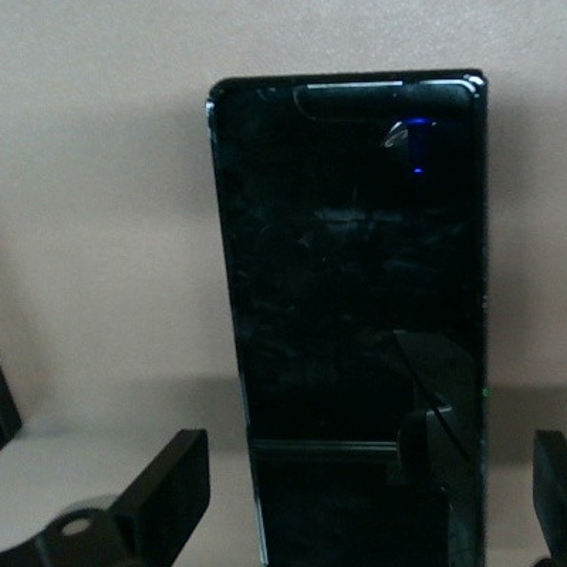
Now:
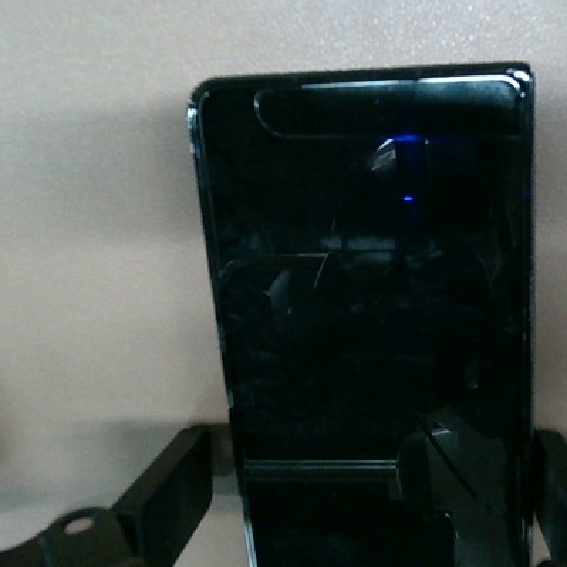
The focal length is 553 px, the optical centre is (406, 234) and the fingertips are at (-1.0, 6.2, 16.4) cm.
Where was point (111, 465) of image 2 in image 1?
[139, 405]
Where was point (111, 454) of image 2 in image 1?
[139, 395]
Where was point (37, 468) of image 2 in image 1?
[76, 403]
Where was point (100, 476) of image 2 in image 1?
[129, 414]
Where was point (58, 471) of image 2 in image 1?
[95, 407]
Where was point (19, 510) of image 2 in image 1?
[62, 439]
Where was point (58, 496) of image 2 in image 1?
[94, 433]
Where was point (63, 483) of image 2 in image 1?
[98, 420]
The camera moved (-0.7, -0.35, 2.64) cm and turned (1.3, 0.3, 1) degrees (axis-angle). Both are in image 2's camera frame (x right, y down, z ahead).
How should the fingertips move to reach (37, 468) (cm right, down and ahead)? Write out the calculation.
In image 1: (76, 403)
Lens distortion: small
Without the rotation = (76, 403) rotated by (-1.3, -0.3, -1) degrees = (73, 423)
Shift in y = 423 − 468 = -45 px
Pixels from centre = 423 − 234 = 189 px
Depth = (focal length × move down − pixels from centre × move ahead) ÷ shift = (553 × (-0.35) − 189 × 2.64) ÷ (-45) = (-193.55 − 498.96) ÷ (-45) = -692.51 ÷ (-45) = 15.4 cm
Right of the camera = (x − centre x) × depth ÷ focal length = (37 − 406) × 15.4 ÷ 553 = -10.3 cm
Down from the camera = (y − centre y) × depth ÷ focal length = (468 − 234) × 15.4 ÷ 553 = 6.5 cm
From the fingertips = (right, down, depth) − fingertips = (-10.3, 6.5, 15.4) − (-1.0, 6.2, 16.4) = (-9.3, 0.3, -1.0) cm
Between the fingers? no
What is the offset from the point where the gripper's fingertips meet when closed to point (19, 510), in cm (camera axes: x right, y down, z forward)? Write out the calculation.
In image 1: (62, 439)
Lens distortion: small
Without the rotation = (62, 439) rotated by (-1.3, -0.3, -1) degrees = (59, 460)
Shift in y = 460 − 510 = -50 px
Pixels from centre = 460 − 234 = 226 px
Depth = (focal length × move down − pixels from centre × move ahead) ÷ shift = (553 × (-0.35) − 226 × 2.64) ÷ (-50) = (-193.55 − 596.64) ÷ (-50) = -790.19 ÷ (-50) = 15.8 cm
Right of the camera ≈ -11.2 cm
Down from the camera ≈ 8.0 cm
From the fingertips = (right, down, depth) − fingertips = (-11.2, 8.0, 15.8) − (-1.0, 6.2, 16.4) = (-10.2, 1.8, -0.6) cm
Between the fingers? no
